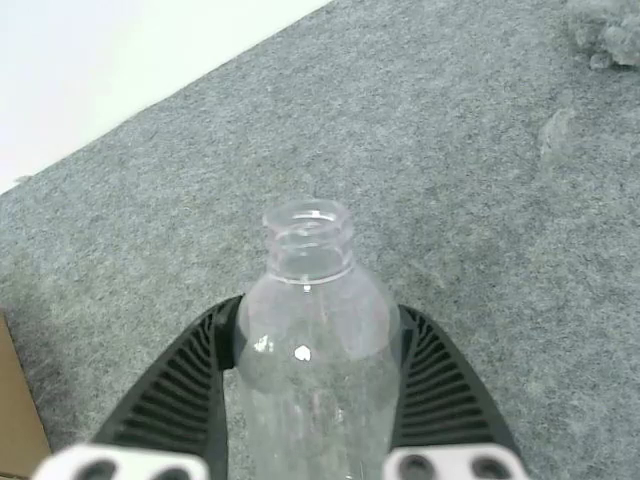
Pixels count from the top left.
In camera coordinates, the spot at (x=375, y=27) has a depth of 39 cm.
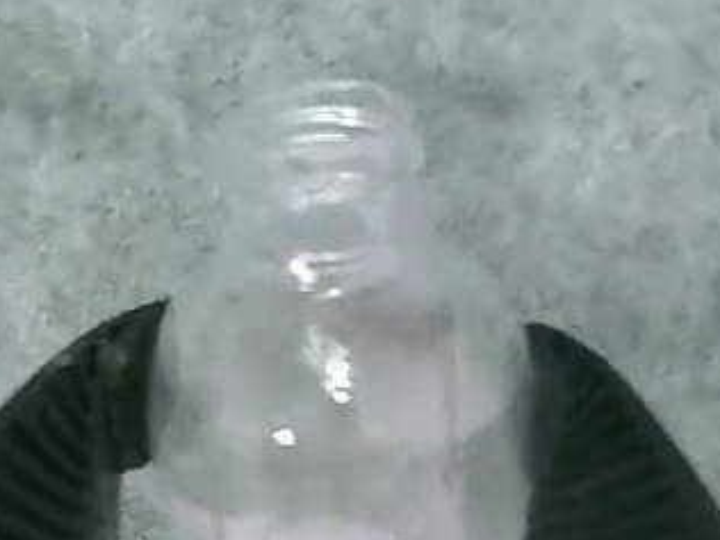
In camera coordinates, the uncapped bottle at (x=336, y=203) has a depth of 12 cm.
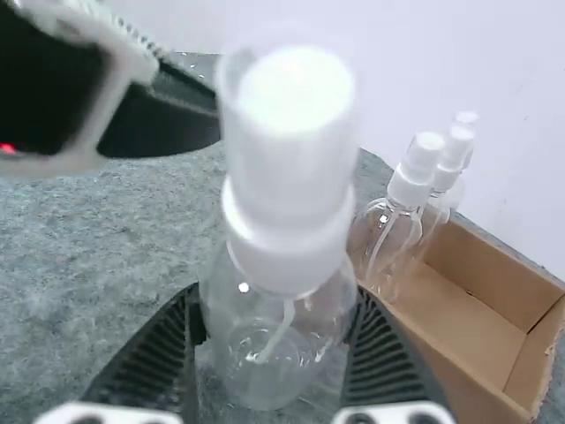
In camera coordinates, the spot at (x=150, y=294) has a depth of 27 cm.
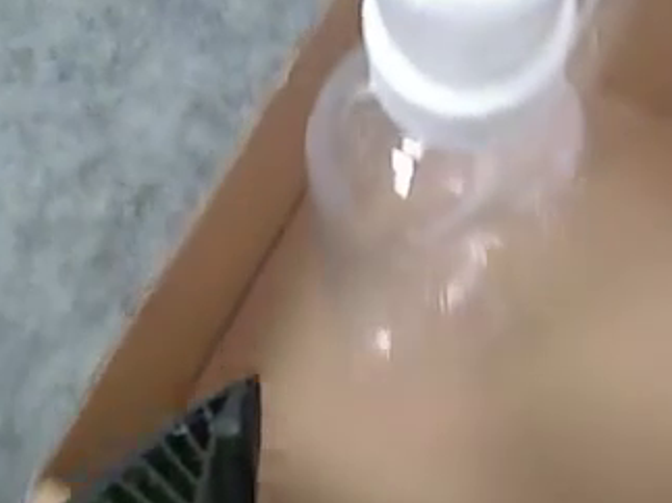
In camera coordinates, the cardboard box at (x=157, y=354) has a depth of 23 cm.
